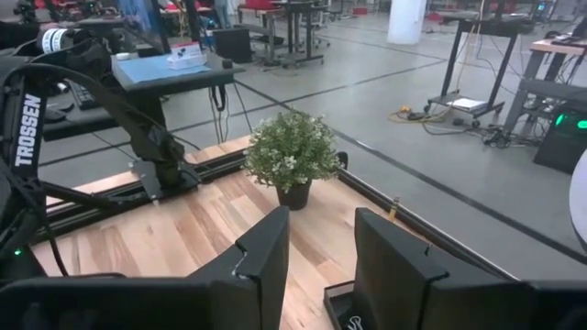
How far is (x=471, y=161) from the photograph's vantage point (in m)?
2.415

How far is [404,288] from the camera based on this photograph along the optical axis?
6.9 cm

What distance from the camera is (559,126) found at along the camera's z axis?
7.226ft

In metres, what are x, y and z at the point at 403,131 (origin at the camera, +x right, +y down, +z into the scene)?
(1.059, -0.339, 2.892)

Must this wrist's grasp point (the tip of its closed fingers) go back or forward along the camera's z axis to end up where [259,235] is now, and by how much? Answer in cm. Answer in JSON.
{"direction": "back", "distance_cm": 2.9}

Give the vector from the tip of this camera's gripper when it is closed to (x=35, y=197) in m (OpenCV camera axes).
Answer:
(-0.341, 0.021, 0.266)

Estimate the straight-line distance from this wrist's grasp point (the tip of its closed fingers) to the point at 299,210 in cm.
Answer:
57.9

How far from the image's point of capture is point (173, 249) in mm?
585

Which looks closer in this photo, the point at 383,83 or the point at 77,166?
the point at 77,166

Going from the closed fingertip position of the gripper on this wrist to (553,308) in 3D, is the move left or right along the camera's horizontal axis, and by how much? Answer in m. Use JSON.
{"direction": "right", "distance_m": 0.021}

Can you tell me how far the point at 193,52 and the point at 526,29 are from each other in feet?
9.066

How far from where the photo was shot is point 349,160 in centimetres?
249.2

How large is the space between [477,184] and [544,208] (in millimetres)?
402

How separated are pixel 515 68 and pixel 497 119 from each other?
59.0 cm

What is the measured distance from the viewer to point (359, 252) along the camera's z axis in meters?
0.098

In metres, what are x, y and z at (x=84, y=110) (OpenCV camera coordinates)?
(-0.743, -0.198, 1.044)

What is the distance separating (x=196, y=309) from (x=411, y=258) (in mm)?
50

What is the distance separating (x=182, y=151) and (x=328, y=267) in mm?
438

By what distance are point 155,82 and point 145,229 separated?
637 mm

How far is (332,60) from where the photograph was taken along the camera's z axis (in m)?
4.963

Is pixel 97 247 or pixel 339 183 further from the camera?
pixel 339 183

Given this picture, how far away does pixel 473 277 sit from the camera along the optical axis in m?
0.059

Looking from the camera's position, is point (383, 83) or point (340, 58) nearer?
point (383, 83)

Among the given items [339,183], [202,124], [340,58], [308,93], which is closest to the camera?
[339,183]

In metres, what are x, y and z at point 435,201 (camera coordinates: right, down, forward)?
(0.952, 0.236, 2.003)

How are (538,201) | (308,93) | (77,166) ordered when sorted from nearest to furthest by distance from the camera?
(538,201), (77,166), (308,93)

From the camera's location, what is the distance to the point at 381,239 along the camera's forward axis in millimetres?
81
